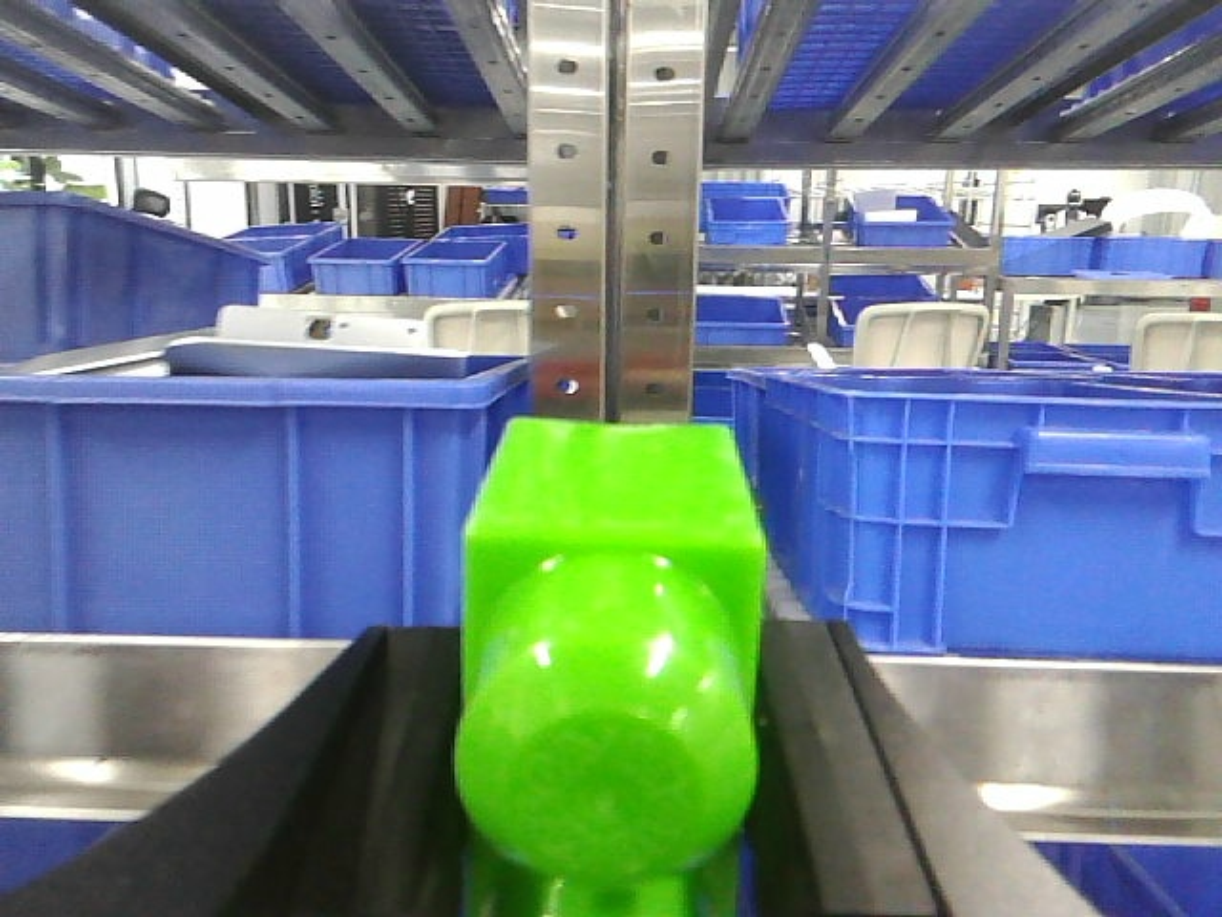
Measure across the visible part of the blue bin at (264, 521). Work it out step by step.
Real span ≈ 14.6 cm
Opposite edges: (261, 379), (268, 636)
Span in the image = sqrt((268 - 261)^2 + (636 - 379)^2) = 257 px
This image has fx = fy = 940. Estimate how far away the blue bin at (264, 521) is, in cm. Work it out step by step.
Depth = focal length * real span / span in the image = 940 * 14.6 / 257 = 53.4 cm
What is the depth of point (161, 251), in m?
0.975
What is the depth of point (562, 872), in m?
0.086
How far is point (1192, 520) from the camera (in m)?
0.532
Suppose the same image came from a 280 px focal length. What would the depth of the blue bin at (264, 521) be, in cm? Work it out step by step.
Depth = focal length * real span / span in the image = 280 * 14.6 / 257 = 15.9 cm
